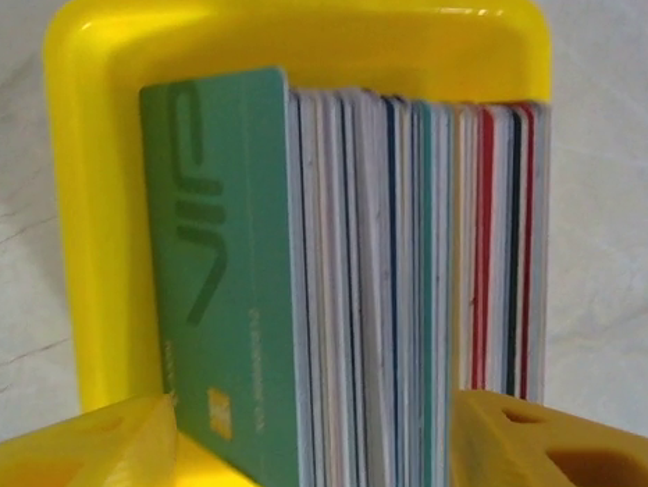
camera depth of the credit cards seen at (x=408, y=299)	4.1 in
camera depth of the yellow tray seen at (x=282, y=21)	3.9 in
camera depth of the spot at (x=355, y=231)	3.9 in
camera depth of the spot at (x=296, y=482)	4.2 in
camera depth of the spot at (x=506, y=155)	4.0 in
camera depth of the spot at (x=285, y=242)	3.8 in
